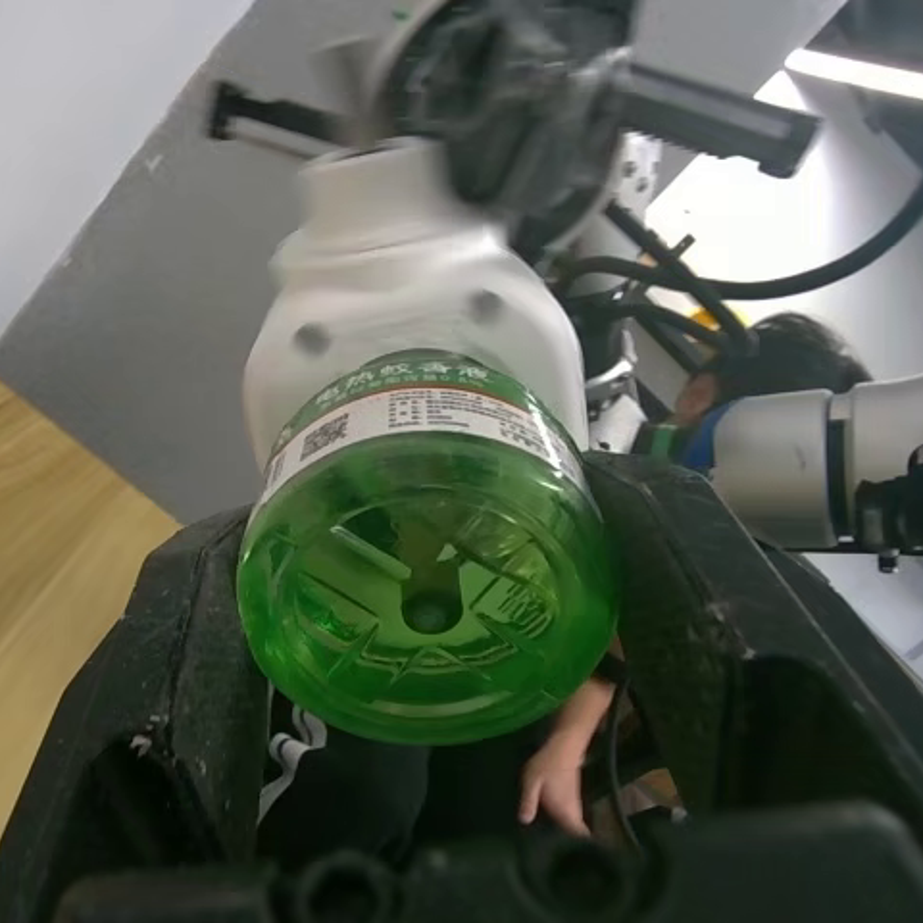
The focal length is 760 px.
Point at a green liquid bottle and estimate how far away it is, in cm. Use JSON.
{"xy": [425, 575], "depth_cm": 8.4}
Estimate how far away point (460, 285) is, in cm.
13.1
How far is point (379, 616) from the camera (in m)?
0.09
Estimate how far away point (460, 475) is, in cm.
7.9
